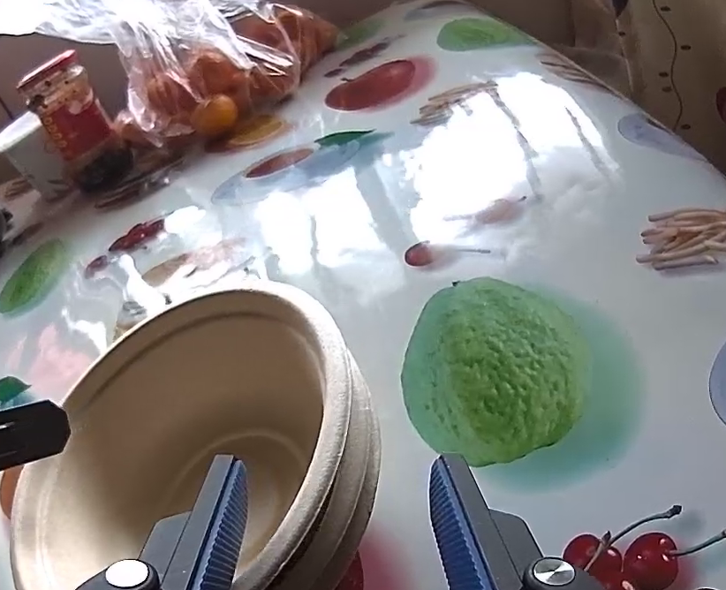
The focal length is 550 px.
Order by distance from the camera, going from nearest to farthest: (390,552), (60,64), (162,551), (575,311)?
1. (162,551)
2. (390,552)
3. (575,311)
4. (60,64)

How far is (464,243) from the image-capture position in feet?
0.853

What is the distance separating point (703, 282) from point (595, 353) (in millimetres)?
59

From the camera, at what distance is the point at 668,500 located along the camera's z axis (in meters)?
0.143

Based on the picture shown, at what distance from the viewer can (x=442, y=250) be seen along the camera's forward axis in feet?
0.860

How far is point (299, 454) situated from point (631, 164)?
220 millimetres

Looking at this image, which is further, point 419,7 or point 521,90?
point 419,7

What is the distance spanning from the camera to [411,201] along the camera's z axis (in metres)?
0.300

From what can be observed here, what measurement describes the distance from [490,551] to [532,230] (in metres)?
0.193

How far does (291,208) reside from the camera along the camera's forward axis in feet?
1.094

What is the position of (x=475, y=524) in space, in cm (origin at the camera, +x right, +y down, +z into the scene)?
(2.1, 4.1, 9.1)

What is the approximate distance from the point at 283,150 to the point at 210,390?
25.5 centimetres

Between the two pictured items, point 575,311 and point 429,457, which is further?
point 575,311

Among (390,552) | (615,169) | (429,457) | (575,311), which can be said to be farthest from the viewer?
(615,169)

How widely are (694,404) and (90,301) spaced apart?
1.137 ft

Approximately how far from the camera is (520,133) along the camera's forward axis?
30.9 centimetres

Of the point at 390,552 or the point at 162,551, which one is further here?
the point at 390,552

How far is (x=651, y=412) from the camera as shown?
16.7 centimetres

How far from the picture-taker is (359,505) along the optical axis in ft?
0.403

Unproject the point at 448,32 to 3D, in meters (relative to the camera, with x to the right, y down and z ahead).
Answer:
(0.081, -0.243, 0.457)

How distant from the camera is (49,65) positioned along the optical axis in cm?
39.5

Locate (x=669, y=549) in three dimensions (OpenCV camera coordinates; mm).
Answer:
(94, 75, 132)
